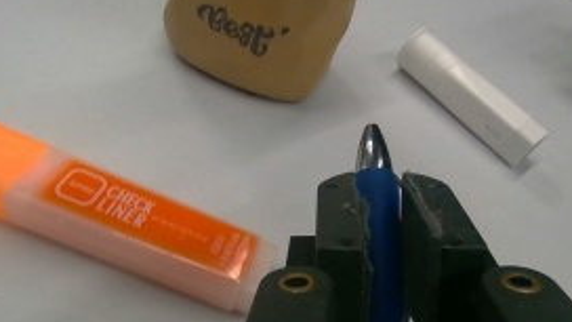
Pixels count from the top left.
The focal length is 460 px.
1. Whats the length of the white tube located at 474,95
0.089 m
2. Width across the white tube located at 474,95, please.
0.025 m
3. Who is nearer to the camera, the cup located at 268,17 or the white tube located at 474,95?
the cup
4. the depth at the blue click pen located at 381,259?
0.095 m
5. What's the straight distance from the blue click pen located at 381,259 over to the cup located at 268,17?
0.127 m
